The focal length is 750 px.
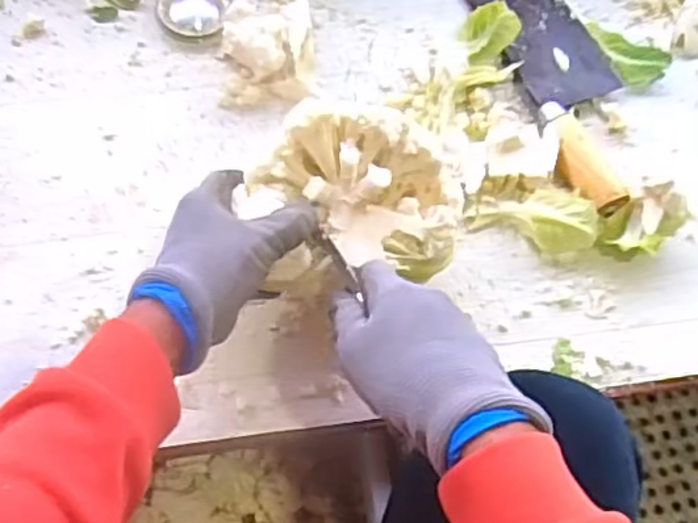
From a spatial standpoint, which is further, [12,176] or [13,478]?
[12,176]

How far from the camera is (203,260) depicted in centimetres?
41.2

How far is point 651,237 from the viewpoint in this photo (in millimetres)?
617

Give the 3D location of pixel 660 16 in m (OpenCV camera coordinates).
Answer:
(0.276, -0.221, 0.738)

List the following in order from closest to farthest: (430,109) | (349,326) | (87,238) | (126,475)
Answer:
(126,475) → (349,326) → (87,238) → (430,109)

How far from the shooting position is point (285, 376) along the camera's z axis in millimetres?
550

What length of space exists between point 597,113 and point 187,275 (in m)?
0.430

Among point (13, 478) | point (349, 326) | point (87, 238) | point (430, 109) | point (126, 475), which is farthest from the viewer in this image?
point (430, 109)

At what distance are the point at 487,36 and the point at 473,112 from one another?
0.229 feet

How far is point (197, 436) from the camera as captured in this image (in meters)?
0.522

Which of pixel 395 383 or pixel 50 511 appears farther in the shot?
pixel 395 383

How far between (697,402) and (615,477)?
0.541 m

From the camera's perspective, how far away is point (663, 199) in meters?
0.623

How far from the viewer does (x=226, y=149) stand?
617mm

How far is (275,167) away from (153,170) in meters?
0.149

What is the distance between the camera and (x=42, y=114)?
0.589 m

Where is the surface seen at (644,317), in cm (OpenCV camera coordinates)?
(22.5, 4.4, 62.6)

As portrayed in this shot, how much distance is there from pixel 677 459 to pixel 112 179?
738 millimetres

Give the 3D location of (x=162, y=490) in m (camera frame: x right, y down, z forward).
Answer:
(-0.155, 0.191, 0.603)

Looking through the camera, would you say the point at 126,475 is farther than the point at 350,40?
No

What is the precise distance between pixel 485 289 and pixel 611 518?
0.271 metres

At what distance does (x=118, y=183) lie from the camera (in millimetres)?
578

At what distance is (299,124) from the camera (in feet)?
1.588
